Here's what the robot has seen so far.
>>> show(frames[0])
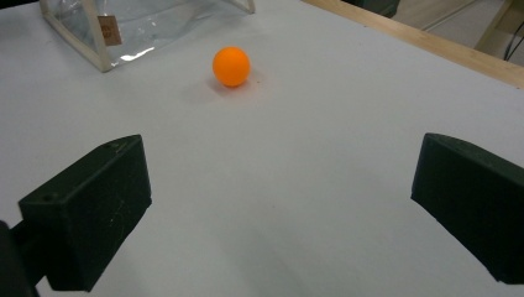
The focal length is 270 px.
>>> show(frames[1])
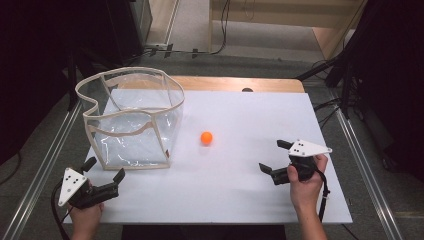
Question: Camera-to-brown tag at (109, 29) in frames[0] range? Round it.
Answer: About 29 centimeters.

